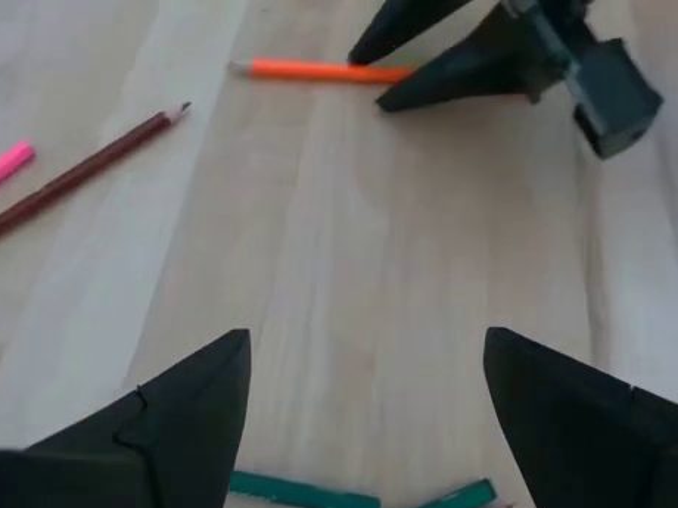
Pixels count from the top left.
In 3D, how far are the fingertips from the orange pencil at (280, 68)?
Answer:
7.4 in
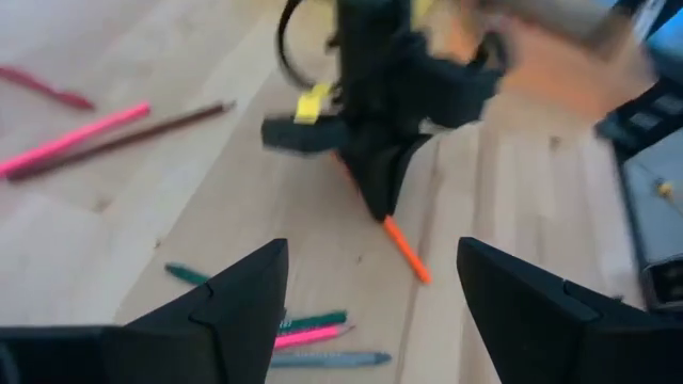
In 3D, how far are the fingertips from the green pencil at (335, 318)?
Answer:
6.0 in
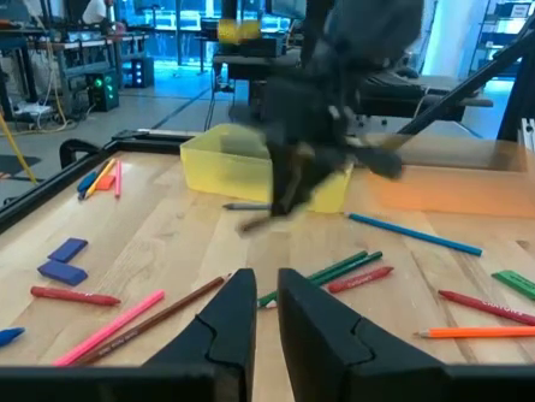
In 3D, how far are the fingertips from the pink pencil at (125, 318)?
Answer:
10.1 in
